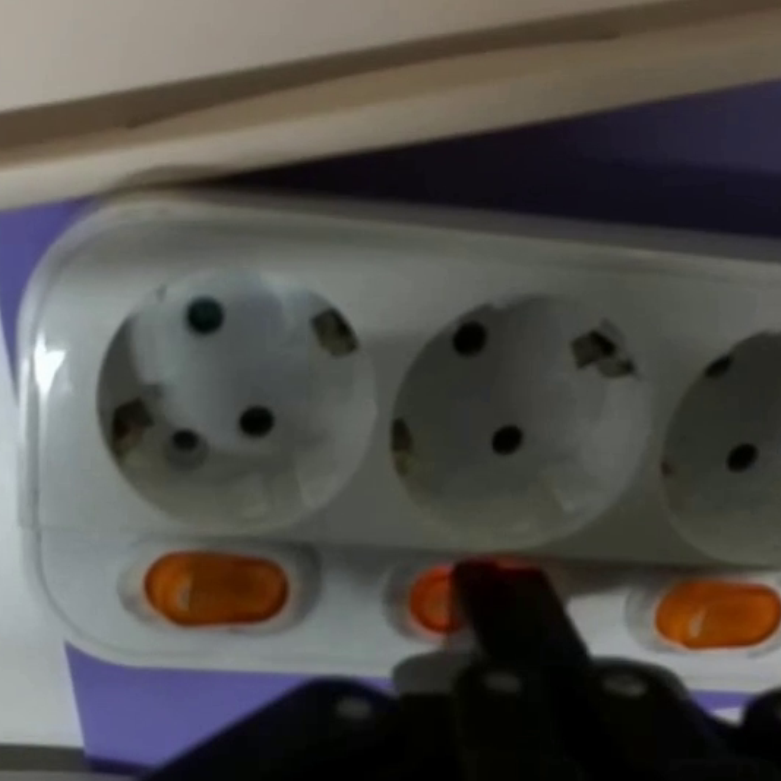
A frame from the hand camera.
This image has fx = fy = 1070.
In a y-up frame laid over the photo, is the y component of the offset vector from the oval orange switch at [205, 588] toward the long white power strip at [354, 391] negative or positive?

Positive.

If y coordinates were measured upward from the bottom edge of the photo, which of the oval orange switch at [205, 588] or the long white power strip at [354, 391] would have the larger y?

The long white power strip.

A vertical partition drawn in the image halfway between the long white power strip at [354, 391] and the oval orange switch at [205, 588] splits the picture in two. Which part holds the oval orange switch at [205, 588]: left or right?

Left.

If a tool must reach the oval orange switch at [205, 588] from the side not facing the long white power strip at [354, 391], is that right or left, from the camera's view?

Left.

